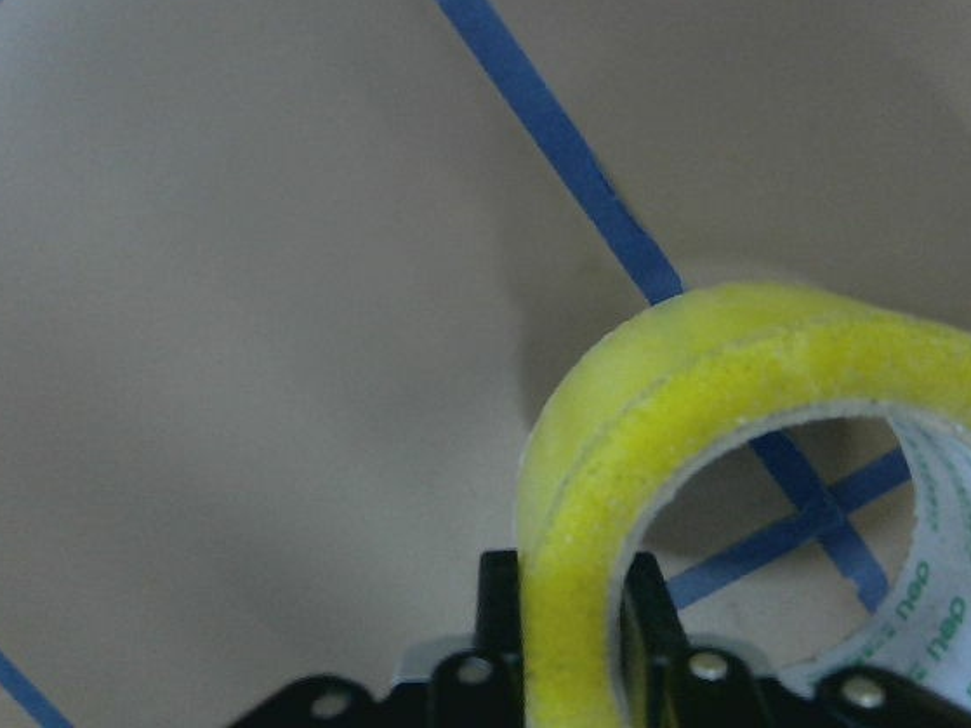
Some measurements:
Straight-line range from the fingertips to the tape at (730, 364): 6.5 cm.
